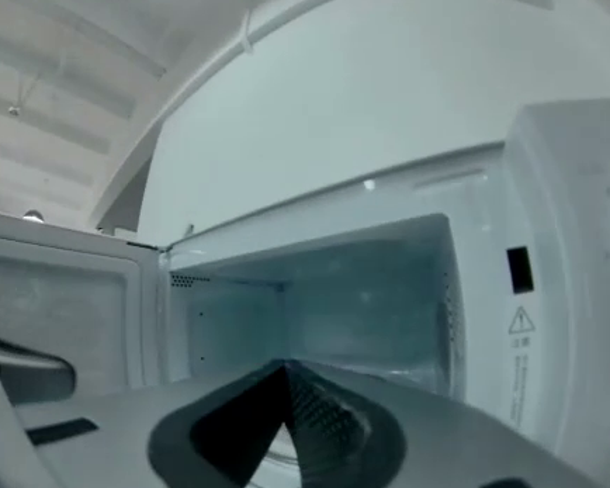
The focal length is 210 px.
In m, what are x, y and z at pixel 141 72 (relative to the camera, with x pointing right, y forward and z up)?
(-2.173, 1.954, 2.384)

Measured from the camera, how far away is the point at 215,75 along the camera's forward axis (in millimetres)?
1166

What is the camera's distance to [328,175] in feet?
1.83

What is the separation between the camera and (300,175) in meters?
0.60

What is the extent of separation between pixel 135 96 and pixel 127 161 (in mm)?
1496

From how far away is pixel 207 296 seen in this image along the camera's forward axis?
27.2 centimetres

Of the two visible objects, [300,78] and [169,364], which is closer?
[169,364]

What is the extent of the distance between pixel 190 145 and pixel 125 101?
2969 millimetres

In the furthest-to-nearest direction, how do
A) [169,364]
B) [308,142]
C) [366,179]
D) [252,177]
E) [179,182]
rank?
[179,182], [252,177], [308,142], [169,364], [366,179]

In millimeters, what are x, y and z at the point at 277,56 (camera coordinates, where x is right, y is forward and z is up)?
(-117, 846, 920)

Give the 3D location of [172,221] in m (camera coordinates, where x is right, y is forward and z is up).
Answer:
(-0.668, 0.953, 0.118)

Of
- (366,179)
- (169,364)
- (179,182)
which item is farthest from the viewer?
(179,182)

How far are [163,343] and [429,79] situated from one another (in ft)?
2.67

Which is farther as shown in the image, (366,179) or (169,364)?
(169,364)

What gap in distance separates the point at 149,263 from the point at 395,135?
0.58 m

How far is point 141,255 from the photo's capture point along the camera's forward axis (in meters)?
0.21

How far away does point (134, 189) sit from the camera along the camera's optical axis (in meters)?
2.30

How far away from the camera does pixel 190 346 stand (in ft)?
0.76

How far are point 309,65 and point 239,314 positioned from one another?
92.4 cm

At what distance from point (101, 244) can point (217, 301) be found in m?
0.17

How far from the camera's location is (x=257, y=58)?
939 millimetres

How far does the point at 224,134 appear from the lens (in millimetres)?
885

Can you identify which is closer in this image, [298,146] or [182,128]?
[298,146]
